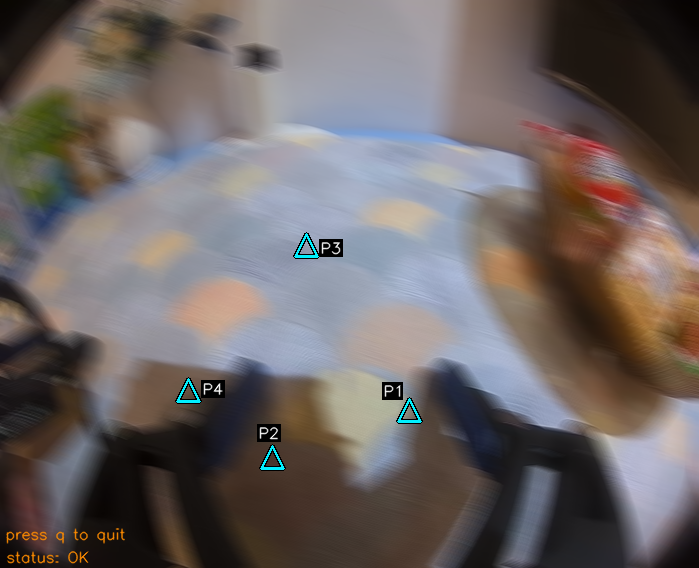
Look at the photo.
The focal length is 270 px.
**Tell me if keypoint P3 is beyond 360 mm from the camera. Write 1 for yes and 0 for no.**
0

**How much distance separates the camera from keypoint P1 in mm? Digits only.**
109

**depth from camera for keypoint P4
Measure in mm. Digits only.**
111

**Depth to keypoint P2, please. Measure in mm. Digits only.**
95

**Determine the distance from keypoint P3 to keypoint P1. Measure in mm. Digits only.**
120

